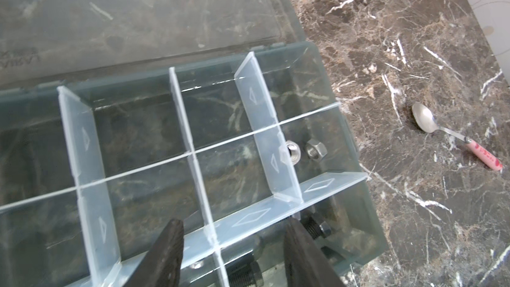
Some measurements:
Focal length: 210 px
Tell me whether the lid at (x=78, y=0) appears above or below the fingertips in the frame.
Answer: above
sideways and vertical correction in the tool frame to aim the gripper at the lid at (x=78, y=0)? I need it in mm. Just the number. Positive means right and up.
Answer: -152, 88
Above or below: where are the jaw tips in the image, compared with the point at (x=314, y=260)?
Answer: above
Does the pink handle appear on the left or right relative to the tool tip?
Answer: right
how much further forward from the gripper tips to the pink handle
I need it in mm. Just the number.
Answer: 178
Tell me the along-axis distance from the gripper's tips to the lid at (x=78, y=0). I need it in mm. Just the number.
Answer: 173
